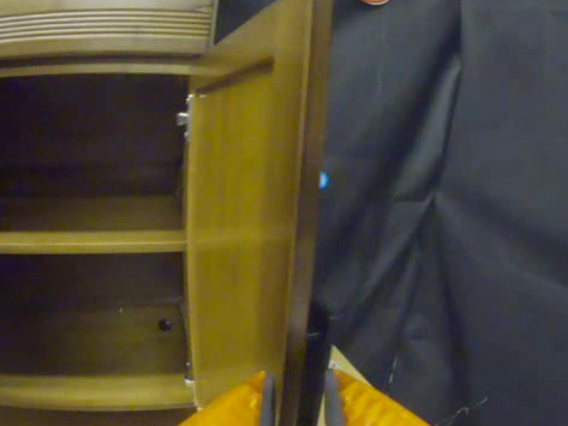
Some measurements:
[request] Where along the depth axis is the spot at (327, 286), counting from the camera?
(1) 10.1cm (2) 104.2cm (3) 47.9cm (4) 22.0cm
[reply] 2
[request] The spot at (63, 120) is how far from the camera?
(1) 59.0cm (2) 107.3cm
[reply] 1
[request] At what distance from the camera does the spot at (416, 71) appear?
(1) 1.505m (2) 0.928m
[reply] 2
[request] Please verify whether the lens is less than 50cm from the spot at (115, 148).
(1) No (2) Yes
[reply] 1
